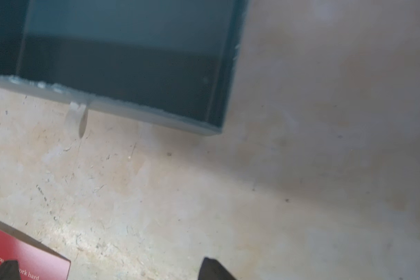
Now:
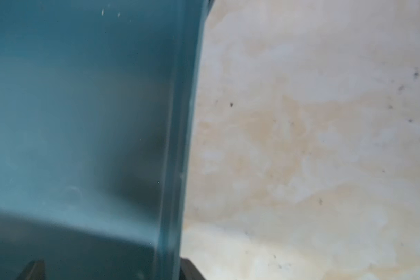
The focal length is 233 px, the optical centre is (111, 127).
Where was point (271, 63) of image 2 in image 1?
out of view
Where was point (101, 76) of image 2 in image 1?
out of view
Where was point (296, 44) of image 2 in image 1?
out of view
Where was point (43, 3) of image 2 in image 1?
out of view
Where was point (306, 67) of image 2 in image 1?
out of view
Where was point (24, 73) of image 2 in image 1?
out of view
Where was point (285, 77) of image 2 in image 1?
out of view
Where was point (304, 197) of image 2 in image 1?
out of view
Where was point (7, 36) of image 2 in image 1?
out of view
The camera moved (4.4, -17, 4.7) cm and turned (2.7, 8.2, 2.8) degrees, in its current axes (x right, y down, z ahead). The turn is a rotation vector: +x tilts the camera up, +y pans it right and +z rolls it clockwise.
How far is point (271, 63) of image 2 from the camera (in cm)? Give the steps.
Match in image 1: out of view, so can't triangulate
Estimated depth ≈ 12.7 cm
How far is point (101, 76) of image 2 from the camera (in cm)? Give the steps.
Match in image 1: out of view, so can't triangulate
Estimated depth ≈ 13.3 cm
